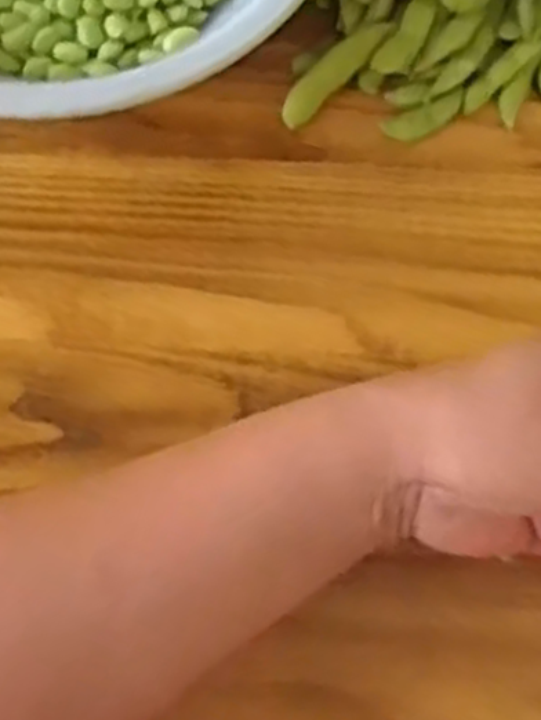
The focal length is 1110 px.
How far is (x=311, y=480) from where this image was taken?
0.336 m

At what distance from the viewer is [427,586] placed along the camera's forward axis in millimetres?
399

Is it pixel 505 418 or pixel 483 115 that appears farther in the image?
pixel 483 115

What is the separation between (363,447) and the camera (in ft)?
1.107

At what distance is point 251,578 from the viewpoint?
0.344 m

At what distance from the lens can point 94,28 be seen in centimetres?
43.2

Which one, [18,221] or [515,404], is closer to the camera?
[515,404]

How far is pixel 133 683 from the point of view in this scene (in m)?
0.347

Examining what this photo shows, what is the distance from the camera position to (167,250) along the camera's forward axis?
43.6cm

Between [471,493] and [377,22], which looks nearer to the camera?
[471,493]

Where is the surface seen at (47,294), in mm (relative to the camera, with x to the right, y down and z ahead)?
(-86, -26, 426)

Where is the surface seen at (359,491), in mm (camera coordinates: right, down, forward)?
(27, 39, 342)

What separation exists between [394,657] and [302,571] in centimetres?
6.2

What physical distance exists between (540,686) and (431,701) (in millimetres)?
37

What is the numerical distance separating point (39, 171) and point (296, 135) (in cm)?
10.6

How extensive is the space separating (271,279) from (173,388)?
5.7cm

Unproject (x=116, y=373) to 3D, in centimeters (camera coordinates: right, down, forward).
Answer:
(-5.8, 0.4, 42.0)

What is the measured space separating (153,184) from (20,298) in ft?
0.233

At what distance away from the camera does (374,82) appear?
0.449 m

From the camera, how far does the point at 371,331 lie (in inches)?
16.74

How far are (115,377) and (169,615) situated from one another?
0.108 metres
